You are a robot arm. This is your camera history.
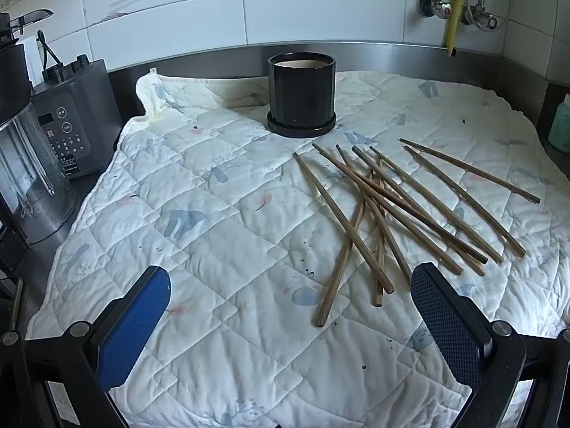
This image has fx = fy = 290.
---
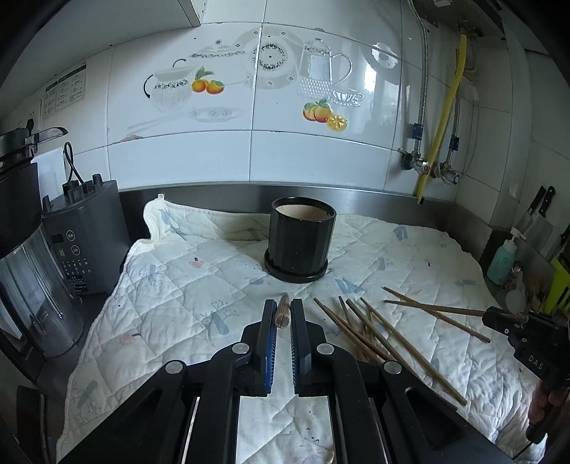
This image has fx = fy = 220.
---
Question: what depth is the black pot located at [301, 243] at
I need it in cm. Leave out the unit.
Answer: 32.4

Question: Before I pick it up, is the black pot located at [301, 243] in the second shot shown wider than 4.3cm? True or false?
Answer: True

